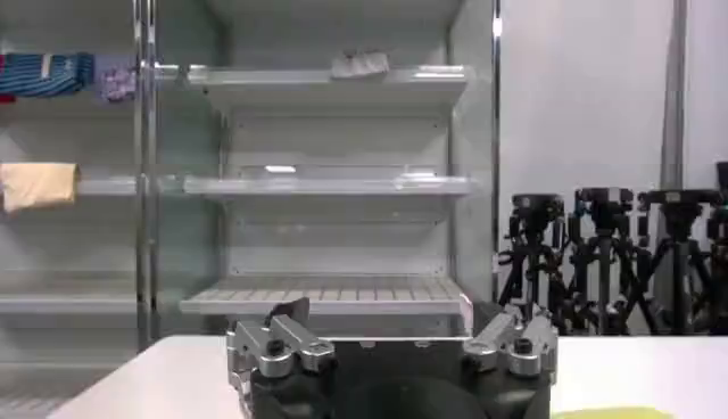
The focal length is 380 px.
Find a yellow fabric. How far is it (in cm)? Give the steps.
Position in the image: (39, 183)
Edges: (38, 163), (38, 206)
Apparent size = 206 - 163 = 43 px
Real size ≈ 13.4 cm
Distance = focal length * real size / apparent size = 380 * 13.4 / 43 = 118.4 cm
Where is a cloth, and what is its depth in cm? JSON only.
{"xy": [39, 74], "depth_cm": 113.8}
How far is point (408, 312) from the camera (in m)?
1.112
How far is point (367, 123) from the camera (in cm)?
151.4
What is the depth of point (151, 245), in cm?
101.5
